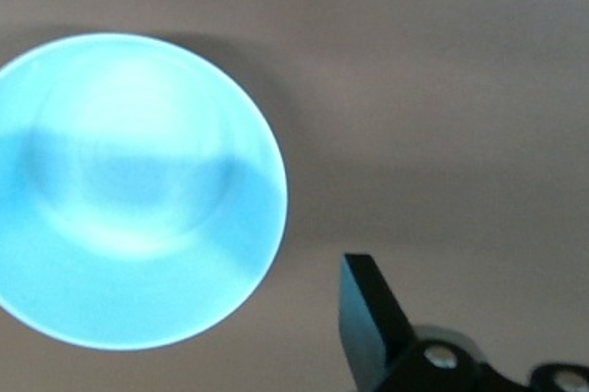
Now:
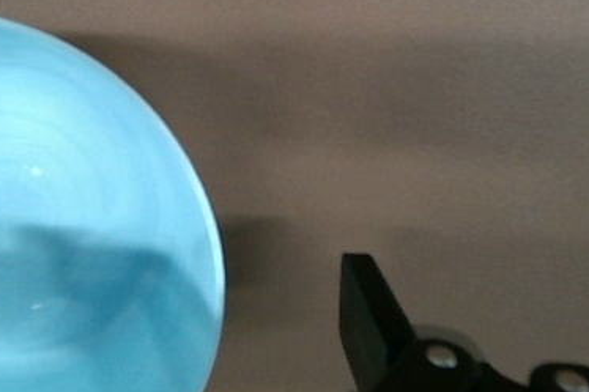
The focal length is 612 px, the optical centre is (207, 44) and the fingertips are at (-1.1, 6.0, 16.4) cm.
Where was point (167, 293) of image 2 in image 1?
[249, 187]
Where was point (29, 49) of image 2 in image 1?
[145, 48]
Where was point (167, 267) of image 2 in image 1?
[246, 170]
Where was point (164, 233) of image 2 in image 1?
[243, 148]
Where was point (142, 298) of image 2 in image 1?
[229, 191]
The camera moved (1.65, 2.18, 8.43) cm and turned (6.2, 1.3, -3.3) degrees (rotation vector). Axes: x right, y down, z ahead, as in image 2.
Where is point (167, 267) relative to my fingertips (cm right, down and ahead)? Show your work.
In image 1: (246, 170)
Lens distortion: small
With the camera's turn undone = (246, 170) rotated by (-6.2, -1.3, 3.3) degrees = (224, 242)
Shift in x = 224 - 167 = 57 px
Pixels from centre = 224 - 207 = 17 px
Depth = (focal length * move right - pixels from centre * move ahead) / shift = (612 * 1.65 - 17 * 8.43) / 57 = (1009.8 - 143.31) / 57 = 866.49 / 57 = 15.2 cm
Right of the camera = (x - centre x) * depth / focal length = (167 - 207) * 15.2 / 612 = -1.0 cm
Down from the camera = (y - centre y) * depth / focal length = (267 - 44) * 15.2 / 612 = 5.5 cm
Offset = (right, down, depth) - fingertips = (-1.0, 5.5, 15.2) - (-1.1, 6.0, 16.4) = (0.1, -0.5, -1.2) cm
Between the fingers? yes
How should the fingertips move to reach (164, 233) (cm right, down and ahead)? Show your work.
In image 1: (243, 148)
Lens distortion: small
With the camera's turn undone = (243, 148) rotated by (-6.2, -1.3, 3.3) degrees = (222, 219)
Shift in x = 222 - 164 = 58 px
Pixels from centre = 222 - 207 = 15 px
Depth = (focal length * move right - pixels from centre * move ahead) / shift = (612 * 1.65 - 15 * 8.43) / 58 = (1009.8 - 126.45) / 58 = 883.35 / 58 = 15.2 cm
Right of the camera = (x - centre x) * depth / focal length = (164 - 207) * 15.2 / 612 = -1.1 cm
Down from the camera = (y - centre y) * depth / focal length = (233 - 44) * 15.2 / 612 = 4.7 cm
Offset = (right, down, depth) - fingertips = (-1.1, 4.7, 15.2) - (-1.1, 6.0, 16.4) = (0.0, -1.3, -1.2) cm
Between the fingers? maybe
